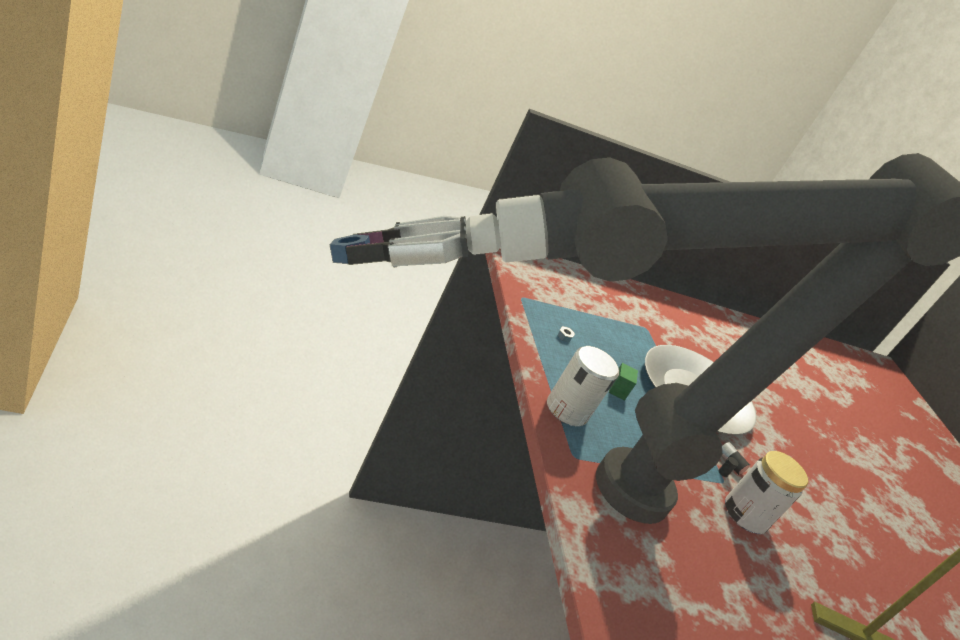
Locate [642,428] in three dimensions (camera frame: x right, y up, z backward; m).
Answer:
(0.228, -0.152, -1.116)

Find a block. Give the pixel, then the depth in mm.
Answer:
(624, 382), 1344 mm

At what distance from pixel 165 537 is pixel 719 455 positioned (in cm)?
137.1

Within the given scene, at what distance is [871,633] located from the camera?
1.119 meters

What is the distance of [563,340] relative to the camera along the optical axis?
143.1 cm

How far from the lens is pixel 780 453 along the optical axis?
3.971 feet

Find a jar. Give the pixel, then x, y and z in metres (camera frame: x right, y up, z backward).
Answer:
(766,492), at (0.424, -0.255, -1.174)

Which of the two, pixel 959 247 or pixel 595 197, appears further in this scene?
pixel 959 247

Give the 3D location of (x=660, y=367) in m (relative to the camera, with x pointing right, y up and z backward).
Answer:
(0.336, -0.088, -1.479)

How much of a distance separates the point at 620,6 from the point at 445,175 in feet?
3.710

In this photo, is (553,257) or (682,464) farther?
(682,464)

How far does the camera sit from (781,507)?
1.180 m

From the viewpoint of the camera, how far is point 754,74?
160.66 inches

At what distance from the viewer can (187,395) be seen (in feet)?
7.337

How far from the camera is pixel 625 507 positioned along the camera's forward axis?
112.2cm

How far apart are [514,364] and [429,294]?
181.3cm

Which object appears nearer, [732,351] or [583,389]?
[732,351]

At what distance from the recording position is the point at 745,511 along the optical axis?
47.35 inches

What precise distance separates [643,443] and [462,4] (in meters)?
2.781
